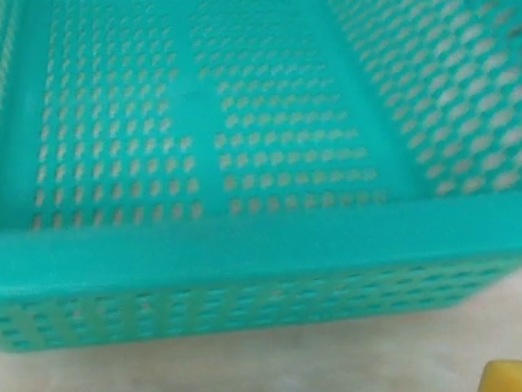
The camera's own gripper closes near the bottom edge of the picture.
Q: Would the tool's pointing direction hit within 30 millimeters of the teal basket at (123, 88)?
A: no
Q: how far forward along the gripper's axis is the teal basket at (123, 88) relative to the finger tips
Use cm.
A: 23.7 centimeters
